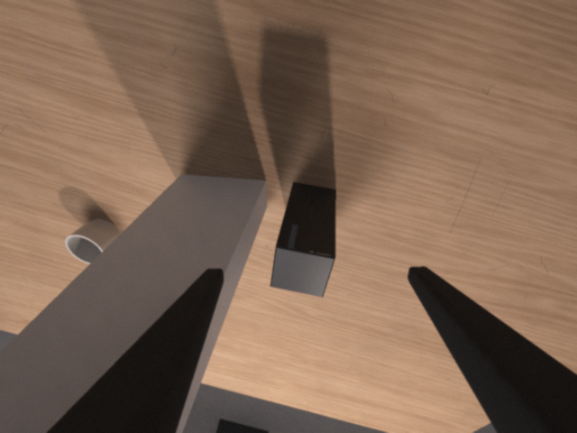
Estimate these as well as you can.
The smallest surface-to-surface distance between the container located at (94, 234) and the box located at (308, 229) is 15.2 centimetres.
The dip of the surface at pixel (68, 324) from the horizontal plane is 90 deg.
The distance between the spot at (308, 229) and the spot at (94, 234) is 18.4 centimetres.
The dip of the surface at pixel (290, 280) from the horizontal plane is 0 deg.
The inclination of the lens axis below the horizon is 54 deg.
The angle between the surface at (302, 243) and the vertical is 0 deg.
